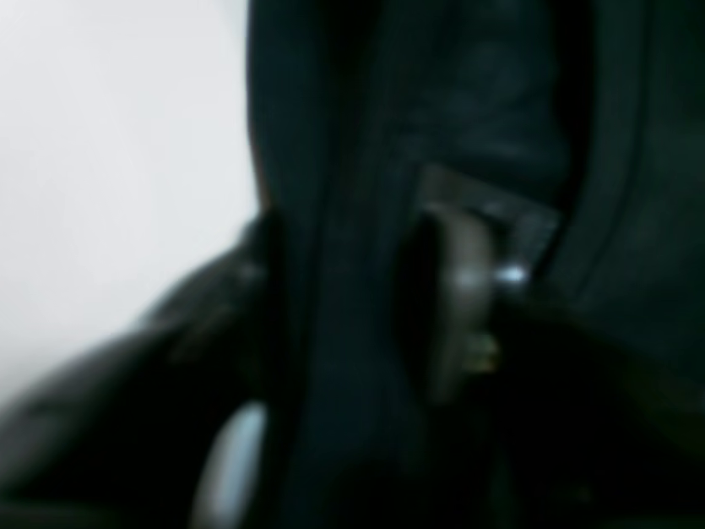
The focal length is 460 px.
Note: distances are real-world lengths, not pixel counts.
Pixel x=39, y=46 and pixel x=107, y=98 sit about 1.3 cm from each other.
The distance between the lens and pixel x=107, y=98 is 9.3 cm.
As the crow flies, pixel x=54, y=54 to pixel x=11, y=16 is 0.8 cm.
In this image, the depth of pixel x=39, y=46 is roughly 8.5 cm.
